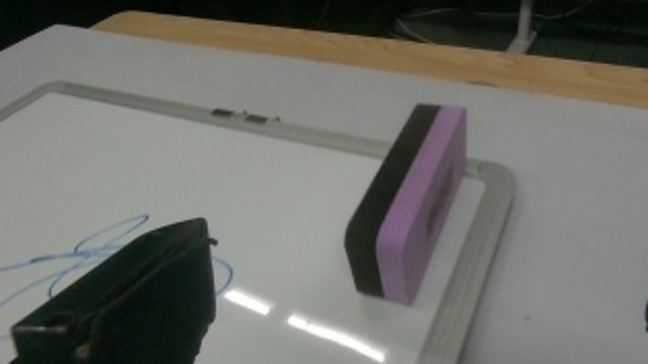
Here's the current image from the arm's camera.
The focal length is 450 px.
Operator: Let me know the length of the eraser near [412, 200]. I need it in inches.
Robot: 4.4 inches
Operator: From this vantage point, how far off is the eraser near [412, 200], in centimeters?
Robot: 20.6 centimeters
